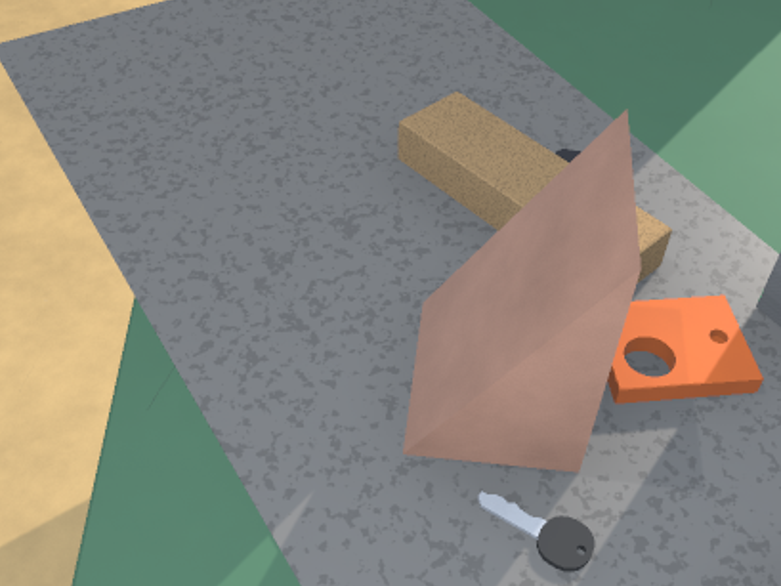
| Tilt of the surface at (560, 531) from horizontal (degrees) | 0 |
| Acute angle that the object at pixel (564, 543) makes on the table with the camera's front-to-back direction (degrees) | 57 |
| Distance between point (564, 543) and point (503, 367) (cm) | 8 |
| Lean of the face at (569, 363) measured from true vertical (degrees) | 0 |
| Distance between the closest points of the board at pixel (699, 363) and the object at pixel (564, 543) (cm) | 7 |
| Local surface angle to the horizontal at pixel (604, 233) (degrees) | 59 |
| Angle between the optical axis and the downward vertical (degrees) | 43 |
